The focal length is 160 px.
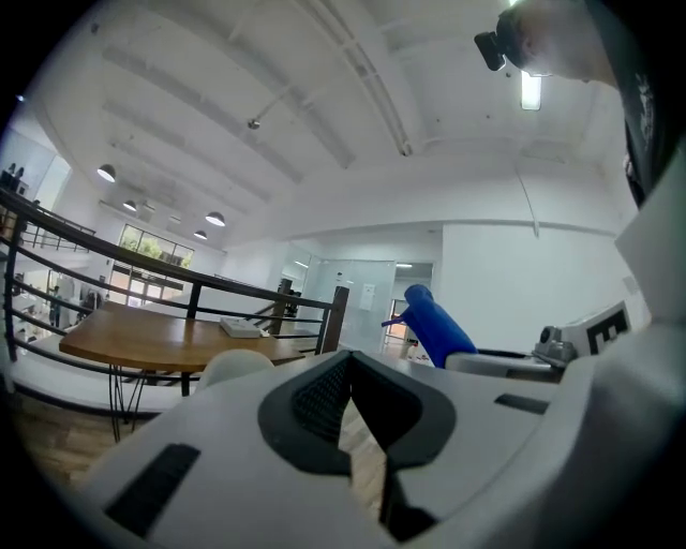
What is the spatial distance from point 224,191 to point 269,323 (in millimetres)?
3866

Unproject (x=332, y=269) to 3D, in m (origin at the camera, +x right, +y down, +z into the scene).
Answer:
(-0.394, -0.117, 4.859)

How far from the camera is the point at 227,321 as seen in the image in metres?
0.850

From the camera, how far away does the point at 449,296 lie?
1.417 m

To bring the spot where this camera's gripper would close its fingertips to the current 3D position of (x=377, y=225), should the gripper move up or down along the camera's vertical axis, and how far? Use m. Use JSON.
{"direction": "up", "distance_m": 0.689}

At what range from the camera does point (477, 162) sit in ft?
4.850

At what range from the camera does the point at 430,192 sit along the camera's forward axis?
174.7cm

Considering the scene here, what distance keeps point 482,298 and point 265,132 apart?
4.061 meters

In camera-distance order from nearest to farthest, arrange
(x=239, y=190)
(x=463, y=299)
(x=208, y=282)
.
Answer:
(x=208, y=282), (x=463, y=299), (x=239, y=190)

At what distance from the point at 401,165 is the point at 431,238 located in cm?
193.6

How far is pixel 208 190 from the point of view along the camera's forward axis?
3.502 metres

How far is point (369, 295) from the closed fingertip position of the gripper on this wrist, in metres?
3.966

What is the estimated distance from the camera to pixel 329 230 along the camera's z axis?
2.542 meters

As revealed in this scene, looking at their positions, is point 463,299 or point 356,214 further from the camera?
point 356,214

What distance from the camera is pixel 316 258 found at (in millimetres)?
5116

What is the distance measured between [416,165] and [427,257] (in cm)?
207.2

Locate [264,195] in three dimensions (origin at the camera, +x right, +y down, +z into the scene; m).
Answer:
(-2.275, -2.176, 3.971)

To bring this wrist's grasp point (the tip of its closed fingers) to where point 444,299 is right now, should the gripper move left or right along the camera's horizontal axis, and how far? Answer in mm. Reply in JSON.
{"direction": "right", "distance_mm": 961}

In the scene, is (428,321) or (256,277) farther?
(256,277)

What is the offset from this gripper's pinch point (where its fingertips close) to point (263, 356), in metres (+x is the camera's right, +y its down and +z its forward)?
(-0.349, 0.290, 0.472)

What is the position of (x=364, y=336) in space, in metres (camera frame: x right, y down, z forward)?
(0.463, 1.519, 3.745)

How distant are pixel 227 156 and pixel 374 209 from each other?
3437 millimetres

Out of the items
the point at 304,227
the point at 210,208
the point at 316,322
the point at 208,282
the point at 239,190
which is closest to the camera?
the point at 208,282

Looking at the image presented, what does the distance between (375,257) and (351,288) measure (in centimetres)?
106.1

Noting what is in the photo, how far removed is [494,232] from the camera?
1.281m

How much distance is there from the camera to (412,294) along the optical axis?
17.6cm
